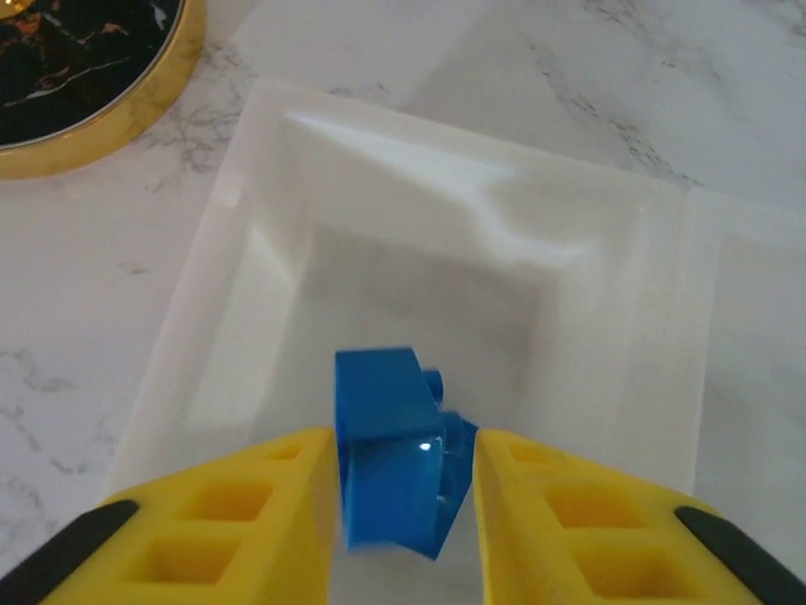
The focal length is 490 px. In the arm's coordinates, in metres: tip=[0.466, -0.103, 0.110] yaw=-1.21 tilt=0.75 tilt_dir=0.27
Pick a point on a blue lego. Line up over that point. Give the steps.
Blue lego: at (404, 450)
Where the gripper would land: (406, 453)
Error right in the picture ~ -0.001 m
Error up in the picture ~ 0.000 m
Picture right, in the arm's axes = (cos(yaw), sin(yaw)) = (cos(-1.21), sin(-1.21)) = (0.353, -0.936)
Picture up, in the arm's axes = (-sin(yaw), cos(yaw)) = (0.936, 0.353)
Move = error right * picture right + error up * picture up = -0.001 * (0.353, -0.936) + 0.000 * (0.936, 0.353) = (0.000, 0.001) m
Target = tip + move = (0.466, -0.103) + (0.000, 0.001) = (0.466, -0.102) m
Length of the move = sqrt(0.000**2 + 0.001**2) = 0.001 m
Already lined up (within 0.02 m)? 0.001 < 0.02, so yes
